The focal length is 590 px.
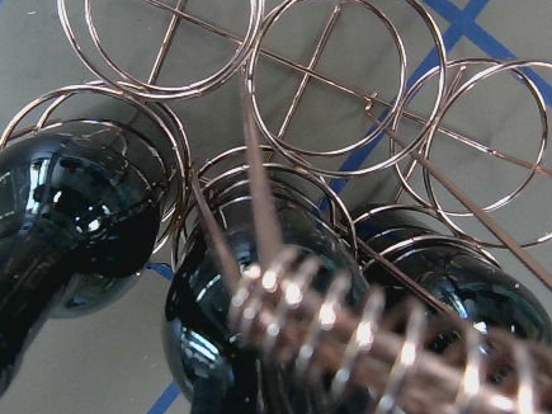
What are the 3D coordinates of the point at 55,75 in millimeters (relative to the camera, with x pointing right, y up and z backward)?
(-136, 81, -352)

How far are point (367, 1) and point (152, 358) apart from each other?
0.274 m

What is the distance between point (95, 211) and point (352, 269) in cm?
9.1

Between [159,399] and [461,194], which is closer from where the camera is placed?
[461,194]

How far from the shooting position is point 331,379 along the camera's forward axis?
5.46 inches

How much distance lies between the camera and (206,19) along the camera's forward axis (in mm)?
350

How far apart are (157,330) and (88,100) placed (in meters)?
0.162

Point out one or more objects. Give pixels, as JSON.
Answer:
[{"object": "coiled wire handle", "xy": [399, 372]}]

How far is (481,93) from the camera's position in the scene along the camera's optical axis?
0.376 meters

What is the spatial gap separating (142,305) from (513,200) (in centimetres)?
25.6

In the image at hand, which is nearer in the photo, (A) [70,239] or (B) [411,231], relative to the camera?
(A) [70,239]

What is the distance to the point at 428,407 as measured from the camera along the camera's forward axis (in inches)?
4.37

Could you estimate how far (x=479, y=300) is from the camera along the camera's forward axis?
244 millimetres

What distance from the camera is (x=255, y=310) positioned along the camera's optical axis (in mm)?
124

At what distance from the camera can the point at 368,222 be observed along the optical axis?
0.343 m

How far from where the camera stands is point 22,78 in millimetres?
351

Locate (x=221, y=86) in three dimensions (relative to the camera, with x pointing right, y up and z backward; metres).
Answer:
(-0.034, 0.074, -0.359)

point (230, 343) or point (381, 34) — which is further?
point (381, 34)
